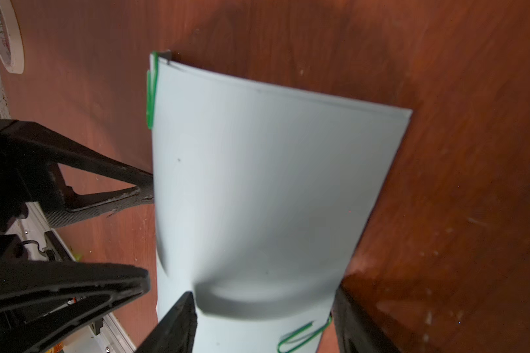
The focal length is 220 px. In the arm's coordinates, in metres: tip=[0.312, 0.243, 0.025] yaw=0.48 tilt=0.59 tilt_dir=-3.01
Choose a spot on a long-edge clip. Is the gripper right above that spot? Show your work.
Long-edge clip: pixel (303, 338)
Where the gripper would land: (275, 294)
Error right in the image ~ 0.012 m
Error up in the image ~ -0.024 m
Image right, in the arm's axes = (cos(yaw), sin(yaw)) = (cos(0.48), sin(0.48)) = (0.887, 0.462)
Image up, in the arm's axes = (-sin(yaw), cos(yaw)) = (-0.462, 0.887)
Move = error right * image right + error up * image up = 0.012 * (0.887, 0.462) + (-0.024) * (-0.462, 0.887) = (0.022, -0.016) m
Goal = tip + move = (0.312, 0.243) + (0.022, -0.016) = (0.334, 0.227) m
Length of the move = sqrt(0.022**2 + (-0.016)**2) = 0.027 m
Lined up (within 0.02 m)? 0.027 >= 0.02, so no
